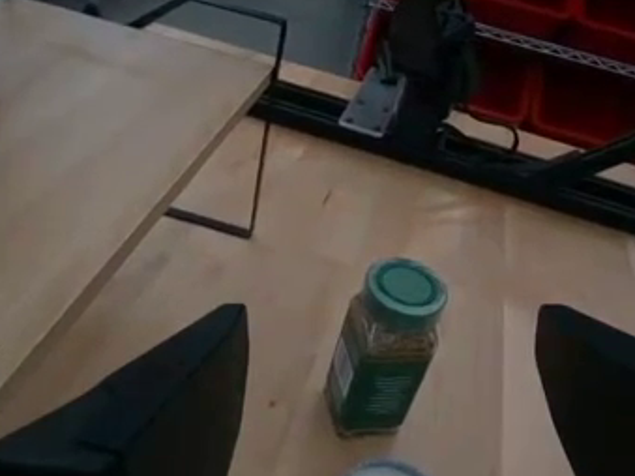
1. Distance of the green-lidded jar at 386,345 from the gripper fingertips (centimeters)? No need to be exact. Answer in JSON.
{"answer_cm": 21}
